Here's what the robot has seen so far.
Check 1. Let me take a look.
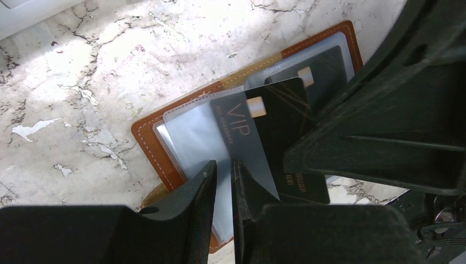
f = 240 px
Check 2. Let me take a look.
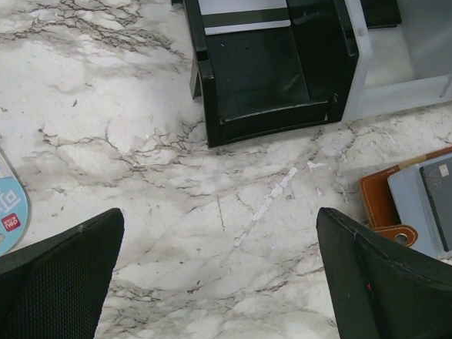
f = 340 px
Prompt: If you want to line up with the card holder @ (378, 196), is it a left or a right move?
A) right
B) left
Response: A

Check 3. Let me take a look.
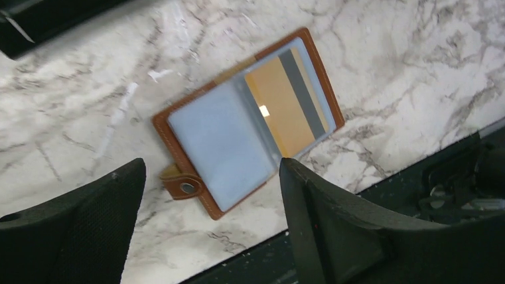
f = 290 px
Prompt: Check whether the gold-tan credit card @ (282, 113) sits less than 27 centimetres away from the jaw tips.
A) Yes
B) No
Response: A

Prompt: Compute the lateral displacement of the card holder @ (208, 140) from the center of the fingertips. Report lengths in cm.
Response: Left: 0.7 centimetres.

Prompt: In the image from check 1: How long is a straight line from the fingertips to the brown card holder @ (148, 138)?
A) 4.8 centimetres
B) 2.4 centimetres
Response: A

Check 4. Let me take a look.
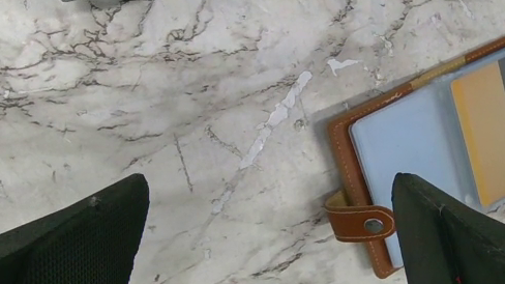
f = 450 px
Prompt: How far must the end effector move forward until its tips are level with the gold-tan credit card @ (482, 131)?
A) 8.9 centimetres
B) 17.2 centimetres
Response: A

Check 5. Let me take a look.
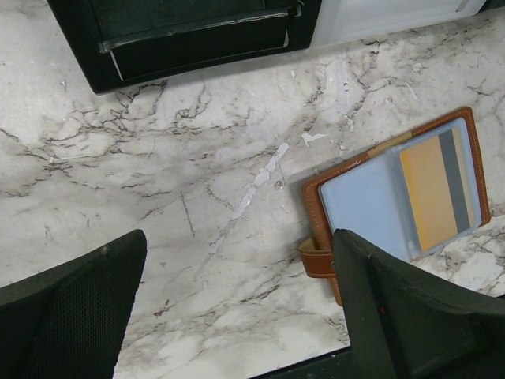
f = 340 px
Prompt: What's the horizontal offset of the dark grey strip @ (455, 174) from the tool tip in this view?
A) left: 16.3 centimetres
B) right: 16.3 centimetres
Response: B

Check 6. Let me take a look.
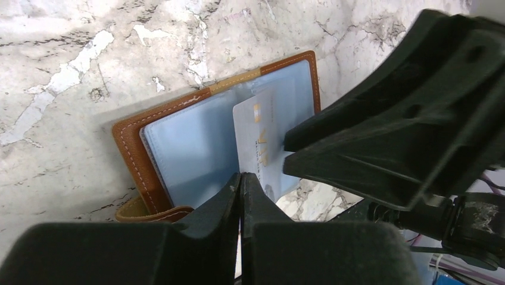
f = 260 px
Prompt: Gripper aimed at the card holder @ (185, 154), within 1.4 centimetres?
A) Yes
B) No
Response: B

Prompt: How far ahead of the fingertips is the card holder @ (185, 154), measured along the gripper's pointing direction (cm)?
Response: 0.6 centimetres.

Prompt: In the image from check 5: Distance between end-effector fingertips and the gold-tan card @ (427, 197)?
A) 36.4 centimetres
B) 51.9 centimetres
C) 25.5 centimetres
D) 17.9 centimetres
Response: D

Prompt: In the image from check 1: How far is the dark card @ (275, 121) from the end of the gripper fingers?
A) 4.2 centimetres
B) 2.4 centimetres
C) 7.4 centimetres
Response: A

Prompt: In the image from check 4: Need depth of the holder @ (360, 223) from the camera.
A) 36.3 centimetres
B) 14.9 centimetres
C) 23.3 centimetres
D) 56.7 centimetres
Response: C

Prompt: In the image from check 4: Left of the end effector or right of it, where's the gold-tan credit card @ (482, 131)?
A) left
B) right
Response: B

